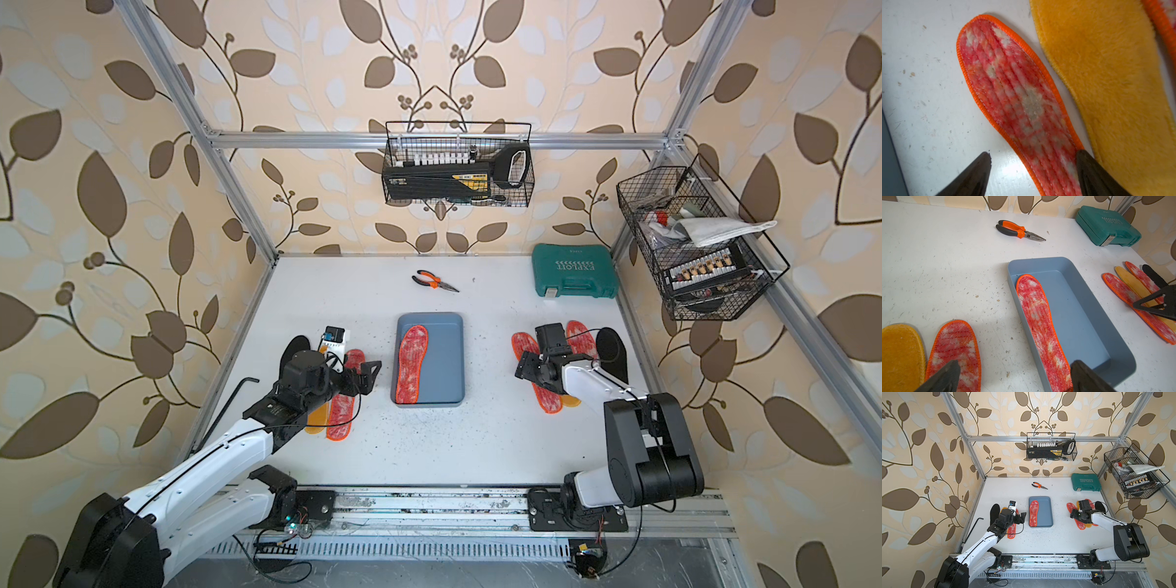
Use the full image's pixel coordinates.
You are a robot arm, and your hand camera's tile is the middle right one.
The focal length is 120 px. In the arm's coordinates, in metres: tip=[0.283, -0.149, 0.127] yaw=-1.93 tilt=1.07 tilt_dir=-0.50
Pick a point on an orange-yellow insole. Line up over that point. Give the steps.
Orange-yellow insole: pixel (889, 362)
Going straight down, the gripper lands at: (998, 373)
Gap right in the image ≈ -0.154 m
Gap up in the image ≈ 0.012 m
Image right, in the arm's axes = (cos(yaw), sin(yaw)) = (cos(-1.93), sin(-1.93)) = (-0.352, -0.936)
Image up, in the arm's axes = (-sin(yaw), cos(yaw)) = (0.936, -0.352)
Move = gap right × image right + gap up × image up = -0.154 × (-0.352, -0.936) + 0.012 × (0.936, -0.352) = (0.065, 0.140) m
Goal = tip + move = (0.283, -0.149) + (0.065, 0.140) = (0.348, -0.009) m
Length of the move = √(0.065² + 0.140²) = 0.154 m
Lined up already (within 0.02 m)? 0.154 ≥ 0.02, so no
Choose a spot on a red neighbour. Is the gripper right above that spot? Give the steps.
Red neighbour: pixel (955, 349)
Going straight down, the gripper lands at: (998, 373)
Gap right in the image ≈ -0.072 m
Gap up in the image ≈ 0.031 m
Image right, in the arm's axes = (cos(yaw), sin(yaw)) = (cos(-1.93), sin(-1.93)) = (-0.352, -0.936)
Image up, in the arm's axes = (-sin(yaw), cos(yaw)) = (0.936, -0.352)
Move = gap right × image right + gap up × image up = -0.072 × (-0.352, -0.936) + 0.031 × (0.936, -0.352) = (0.054, 0.056) m
Goal = tip + move = (0.283, -0.149) + (0.054, 0.056) = (0.337, -0.093) m
Length of the move = √(0.054² + 0.056²) = 0.078 m
Lined up (within 0.02 m)? 0.078 ≥ 0.02, so no
